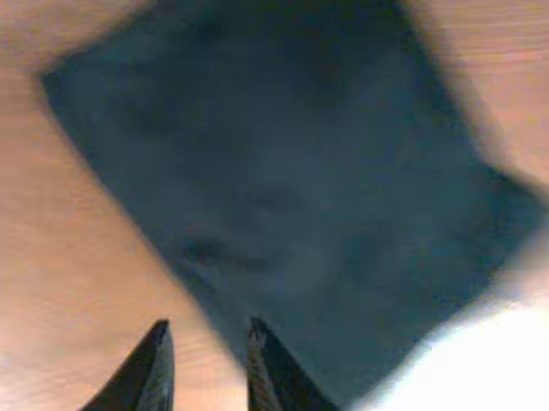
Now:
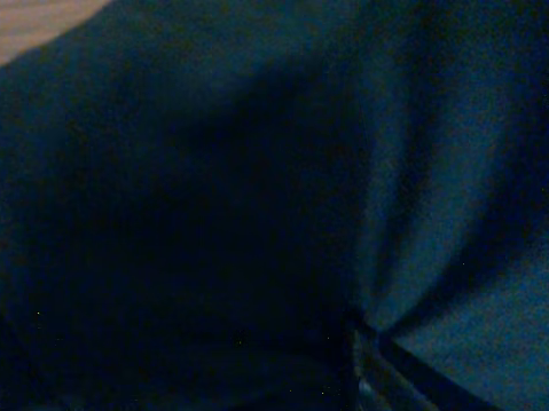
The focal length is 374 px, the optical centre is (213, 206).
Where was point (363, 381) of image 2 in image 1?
on the gripper
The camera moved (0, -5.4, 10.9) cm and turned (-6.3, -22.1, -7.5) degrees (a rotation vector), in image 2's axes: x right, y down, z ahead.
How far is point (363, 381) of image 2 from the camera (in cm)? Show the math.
In image 1: it moves with the camera, so can't triangulate
Estimated depth ≈ 8.2 cm
